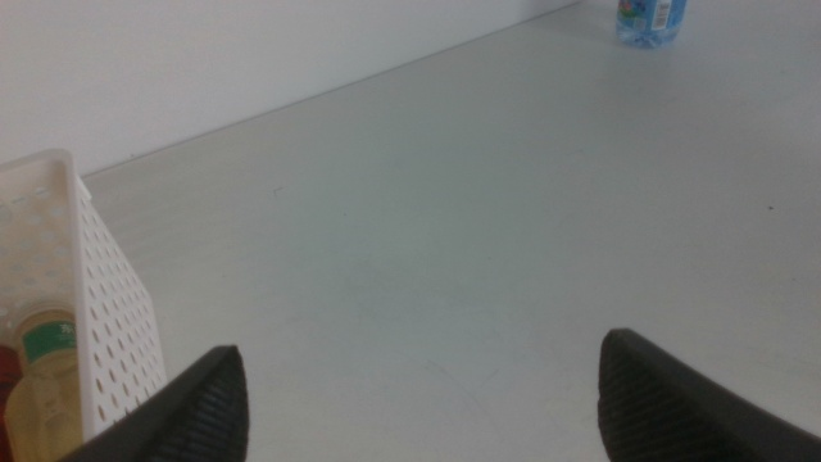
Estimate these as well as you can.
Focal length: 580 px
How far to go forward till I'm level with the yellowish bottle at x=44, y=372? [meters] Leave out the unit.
0.209
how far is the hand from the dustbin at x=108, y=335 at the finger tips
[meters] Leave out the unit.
0.278
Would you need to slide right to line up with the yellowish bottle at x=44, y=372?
no
